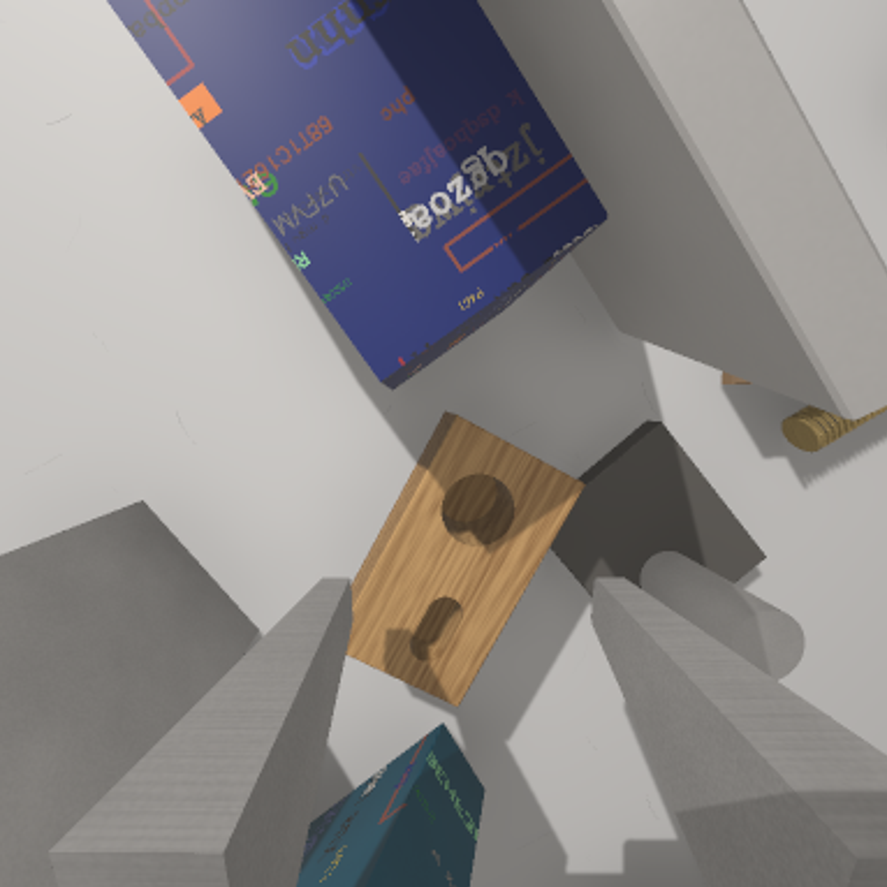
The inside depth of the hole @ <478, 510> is 27 millimeters.
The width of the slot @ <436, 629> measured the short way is 11 millimeters.
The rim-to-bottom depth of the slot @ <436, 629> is 12 millimeters.
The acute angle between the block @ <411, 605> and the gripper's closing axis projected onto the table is 61°.
